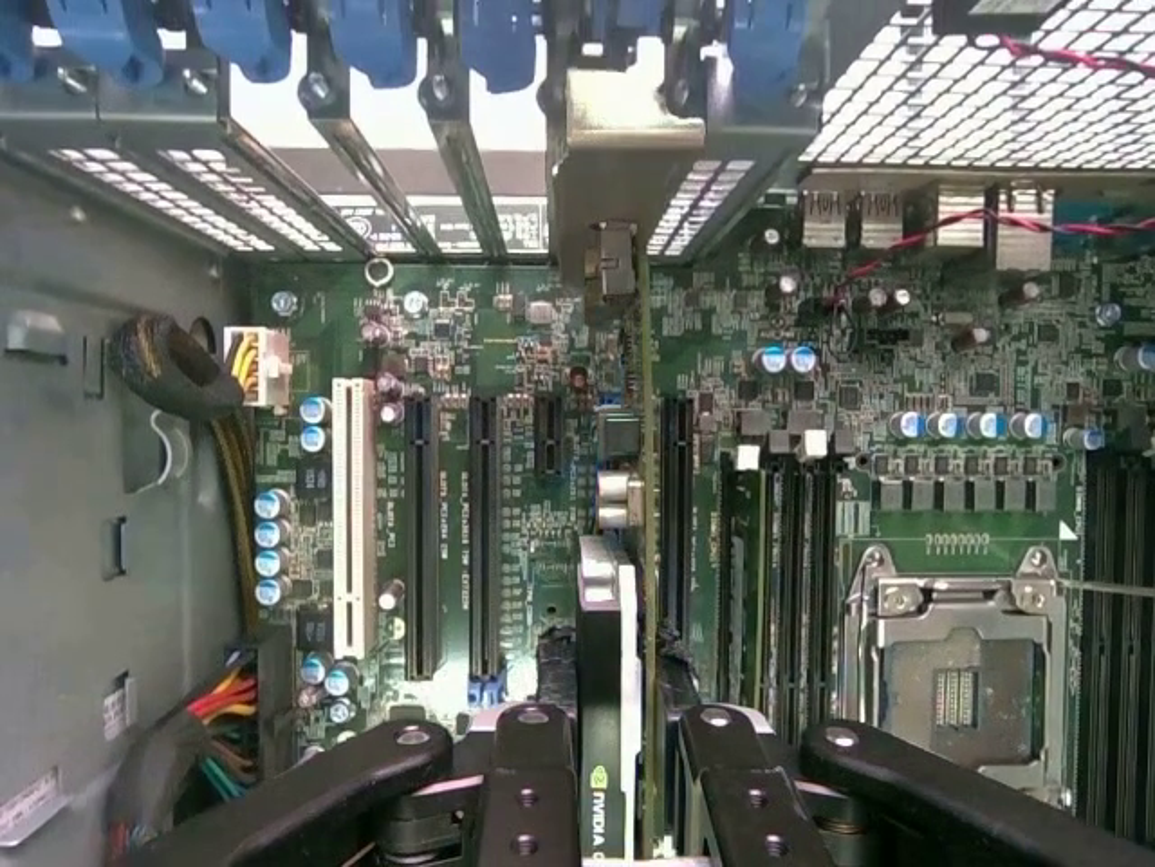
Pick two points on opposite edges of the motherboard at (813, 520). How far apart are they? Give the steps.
Physical size ≈ 28.1 cm
Edges: (269, 511), (1128, 526)
Apparent size = √((1128 − 269)² + (526 − 511)²) = 859 px
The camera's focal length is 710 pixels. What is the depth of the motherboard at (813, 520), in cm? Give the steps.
Distance = focal length × physical size / apparent size = 710 × 28.1 / 859 = 23.2 cm
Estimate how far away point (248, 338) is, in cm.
20.2
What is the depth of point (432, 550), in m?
0.229
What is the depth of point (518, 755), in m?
0.094
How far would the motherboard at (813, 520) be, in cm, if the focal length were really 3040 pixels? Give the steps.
Distance = focal length × physical size / apparent size = 3040 × 28.1 / 859 = 99.4 cm
